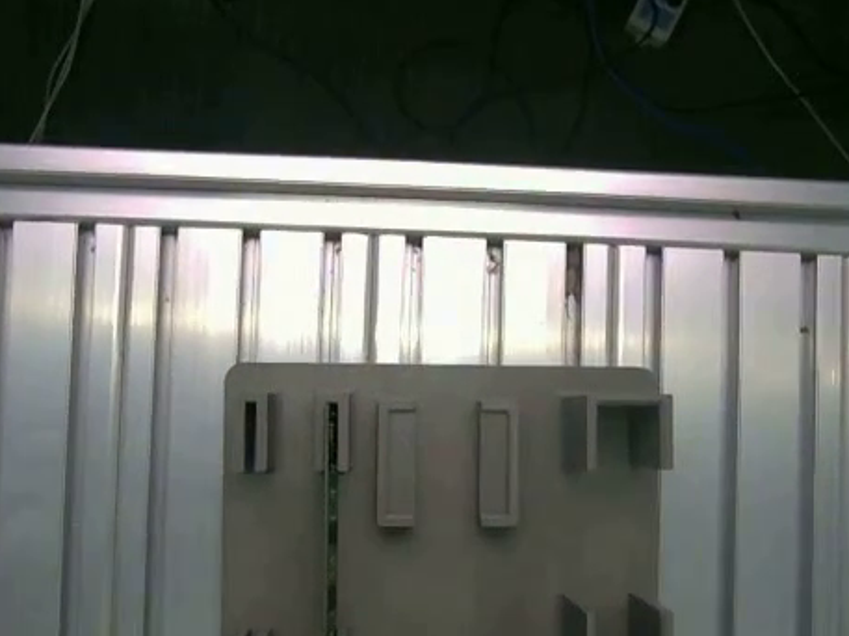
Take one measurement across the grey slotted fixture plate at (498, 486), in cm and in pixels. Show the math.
Real size ≈ 20.5 cm
Opposite edges: (223, 580), (656, 580)
Size in pixels = 656 - 223 = 433 px
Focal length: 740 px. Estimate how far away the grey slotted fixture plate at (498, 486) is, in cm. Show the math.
Distance from the camera = focal length * real size / size in pixels = 740 * 20.5 / 433 = 35.0 cm
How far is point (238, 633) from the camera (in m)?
0.343
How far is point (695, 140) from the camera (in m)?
1.211
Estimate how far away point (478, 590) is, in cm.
34.7
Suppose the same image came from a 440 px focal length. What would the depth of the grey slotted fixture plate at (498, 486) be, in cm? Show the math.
Distance from the camera = focal length * real size / size in pixels = 440 * 20.5 / 433 = 20.8 cm
